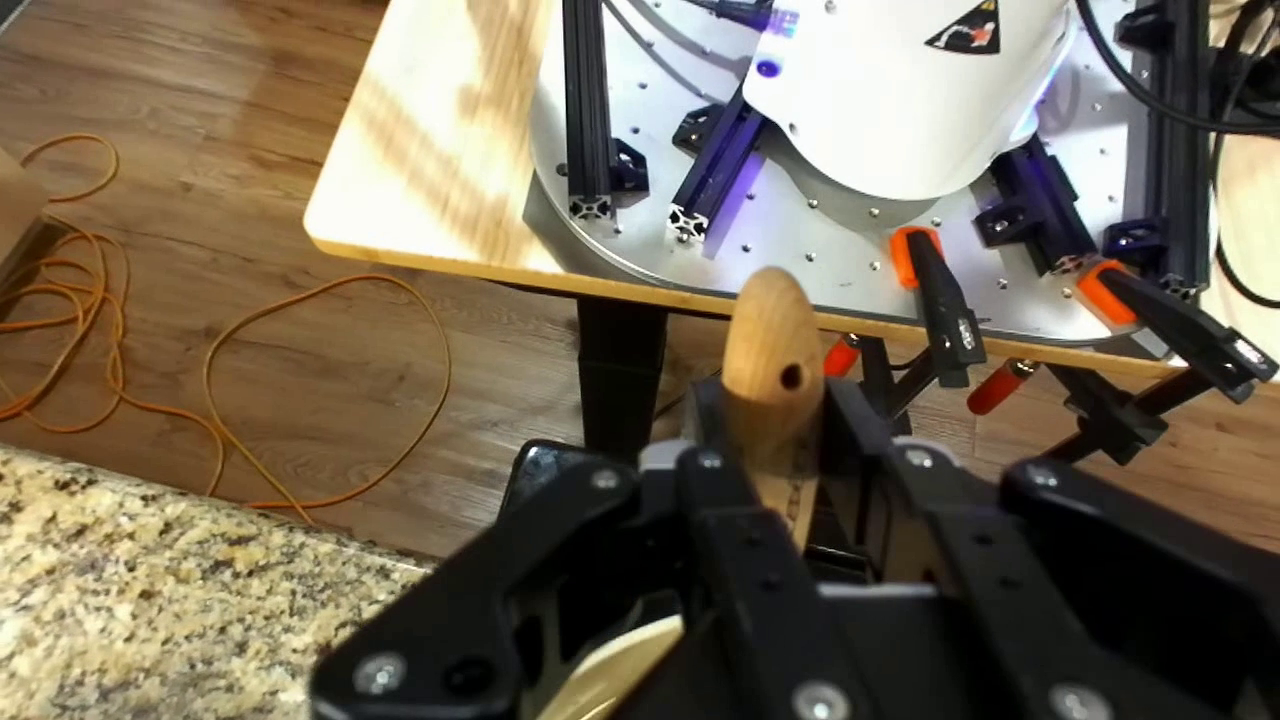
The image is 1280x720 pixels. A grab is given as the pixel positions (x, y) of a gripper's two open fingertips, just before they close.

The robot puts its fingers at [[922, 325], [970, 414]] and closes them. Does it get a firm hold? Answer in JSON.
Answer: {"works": false, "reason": "finger_hits_object"}

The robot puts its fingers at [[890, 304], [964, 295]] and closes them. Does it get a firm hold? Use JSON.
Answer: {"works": true}

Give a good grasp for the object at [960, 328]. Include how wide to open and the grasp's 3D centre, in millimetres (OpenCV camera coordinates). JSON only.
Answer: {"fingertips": [[893, 340], [967, 293]], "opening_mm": 57, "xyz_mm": [169, -27, 434]}

